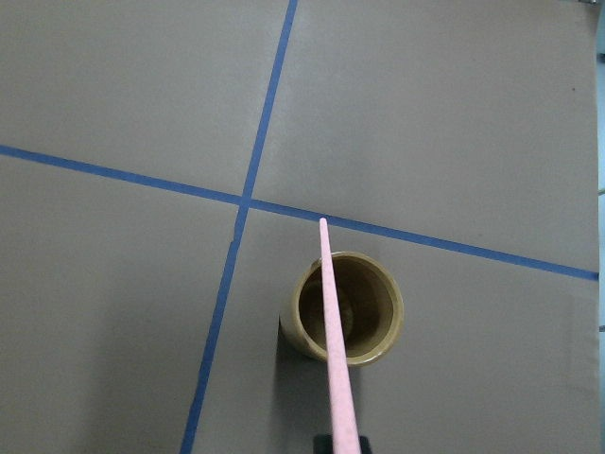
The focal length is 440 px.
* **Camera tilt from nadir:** 17 degrees
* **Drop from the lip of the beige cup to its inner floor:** 11.1 cm
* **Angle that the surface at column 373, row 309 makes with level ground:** 87 degrees
